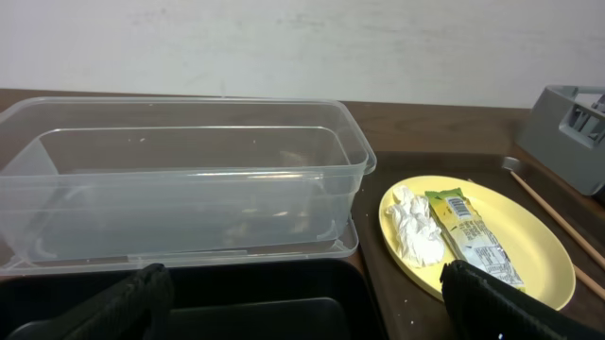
<question>Figure out whether the spot at pixel x=332, y=233 or the spot at pixel x=399, y=167 is nearer the camera.</question>
<answer>the spot at pixel x=332, y=233</answer>
<question>Work out how far the spot at pixel x=230, y=138 is from the spot at pixel x=39, y=223. Give it in cm.</question>
<answer>18.6 centimeters</answer>
<question>The spot at pixel x=39, y=223 is how far from the camera, in cm?</question>
<answer>23.9 centimeters</answer>
<question>Judging from the image, how far is the spot at pixel x=539, y=289 from the spot at pixel x=34, y=71, in cm?</question>
<answer>78.5 centimeters</answer>
<question>Given the spot at pixel x=560, y=135 and the spot at pixel x=230, y=138, return the one farther from the camera.</question>
<answer>the spot at pixel x=560, y=135</answer>
